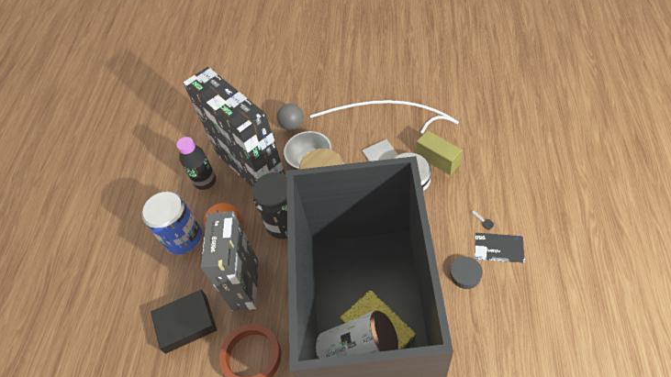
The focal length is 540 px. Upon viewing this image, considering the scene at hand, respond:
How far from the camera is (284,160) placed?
111.5 cm

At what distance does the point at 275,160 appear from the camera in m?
1.002

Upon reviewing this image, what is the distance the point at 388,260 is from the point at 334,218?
12.7 centimetres

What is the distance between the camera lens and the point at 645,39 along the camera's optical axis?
47.27 inches

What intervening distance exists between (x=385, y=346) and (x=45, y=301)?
629 millimetres

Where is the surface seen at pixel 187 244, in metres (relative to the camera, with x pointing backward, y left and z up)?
(-0.996, 0.269, -0.102)

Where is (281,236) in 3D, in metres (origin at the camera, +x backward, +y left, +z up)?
(-0.997, 0.099, -0.088)

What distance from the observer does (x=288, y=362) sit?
2.902ft

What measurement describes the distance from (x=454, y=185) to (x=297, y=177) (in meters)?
0.360

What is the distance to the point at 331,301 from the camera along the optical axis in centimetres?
93.1

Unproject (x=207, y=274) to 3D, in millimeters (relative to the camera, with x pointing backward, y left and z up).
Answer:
(-819, 191, -129)

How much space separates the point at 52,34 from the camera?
1418 millimetres

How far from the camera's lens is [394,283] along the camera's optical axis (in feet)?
3.070

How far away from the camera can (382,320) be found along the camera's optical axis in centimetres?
81.0

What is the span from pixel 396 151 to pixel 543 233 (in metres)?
0.330

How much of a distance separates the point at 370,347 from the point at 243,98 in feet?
1.511

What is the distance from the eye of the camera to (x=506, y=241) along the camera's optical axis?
0.959 meters
